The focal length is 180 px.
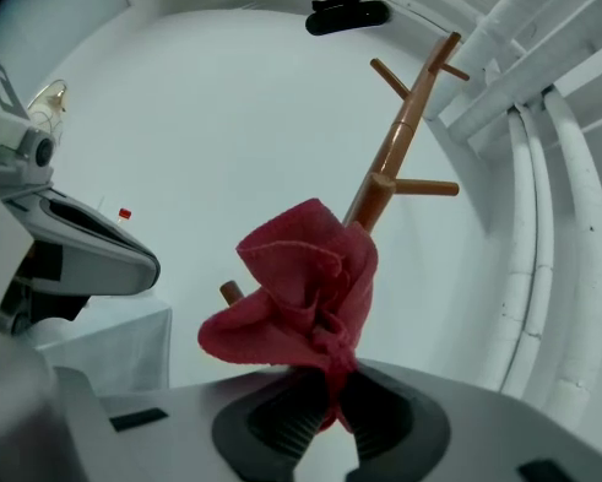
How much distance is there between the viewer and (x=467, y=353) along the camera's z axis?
1.133ft

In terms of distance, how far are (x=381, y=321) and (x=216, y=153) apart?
0.604m

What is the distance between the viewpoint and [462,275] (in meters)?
0.430

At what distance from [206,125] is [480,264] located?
0.979 meters

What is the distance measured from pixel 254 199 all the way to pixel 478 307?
72.8cm

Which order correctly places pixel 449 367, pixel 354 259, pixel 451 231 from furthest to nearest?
pixel 451 231
pixel 449 367
pixel 354 259

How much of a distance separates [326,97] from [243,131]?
1.075 ft

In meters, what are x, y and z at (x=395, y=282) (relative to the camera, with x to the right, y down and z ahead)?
(0.229, 0.099, 0.405)

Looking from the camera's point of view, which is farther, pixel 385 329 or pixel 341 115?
pixel 341 115

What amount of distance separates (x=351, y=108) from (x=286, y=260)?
70.7 cm

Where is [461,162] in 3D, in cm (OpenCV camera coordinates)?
(63.6, -35.3, 57.4)

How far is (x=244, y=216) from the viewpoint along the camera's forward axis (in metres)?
0.435

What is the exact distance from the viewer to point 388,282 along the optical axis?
0.403 m

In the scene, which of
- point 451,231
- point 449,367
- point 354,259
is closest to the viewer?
point 354,259

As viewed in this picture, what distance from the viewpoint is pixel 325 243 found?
101mm

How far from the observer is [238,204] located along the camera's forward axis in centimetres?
44.2

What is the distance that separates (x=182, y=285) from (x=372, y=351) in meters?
0.453

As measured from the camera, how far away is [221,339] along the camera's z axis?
8.9cm

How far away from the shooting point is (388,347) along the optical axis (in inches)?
13.92

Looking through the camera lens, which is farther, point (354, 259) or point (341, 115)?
point (341, 115)

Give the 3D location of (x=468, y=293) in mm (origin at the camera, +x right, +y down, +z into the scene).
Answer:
(513, 149, 411)

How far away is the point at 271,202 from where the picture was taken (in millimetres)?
454

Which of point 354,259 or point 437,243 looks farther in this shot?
point 437,243
